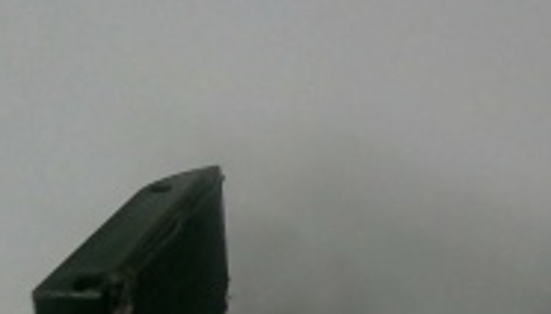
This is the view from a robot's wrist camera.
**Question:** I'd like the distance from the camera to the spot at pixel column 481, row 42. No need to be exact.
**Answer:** 0.17 m

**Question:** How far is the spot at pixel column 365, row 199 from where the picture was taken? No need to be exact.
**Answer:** 0.15 m

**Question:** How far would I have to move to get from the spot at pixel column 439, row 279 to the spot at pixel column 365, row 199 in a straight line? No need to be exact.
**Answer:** 0.03 m

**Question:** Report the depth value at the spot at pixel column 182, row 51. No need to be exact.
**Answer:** 0.19 m

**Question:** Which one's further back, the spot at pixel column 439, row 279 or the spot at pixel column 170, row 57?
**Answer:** the spot at pixel column 170, row 57

